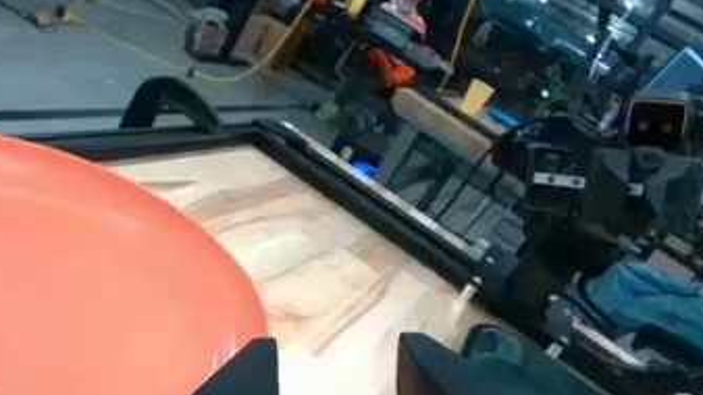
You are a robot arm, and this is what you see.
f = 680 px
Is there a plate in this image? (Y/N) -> Y
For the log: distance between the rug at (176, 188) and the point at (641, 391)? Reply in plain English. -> I can't see the rug here.
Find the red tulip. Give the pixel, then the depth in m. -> I don't see a red tulip.
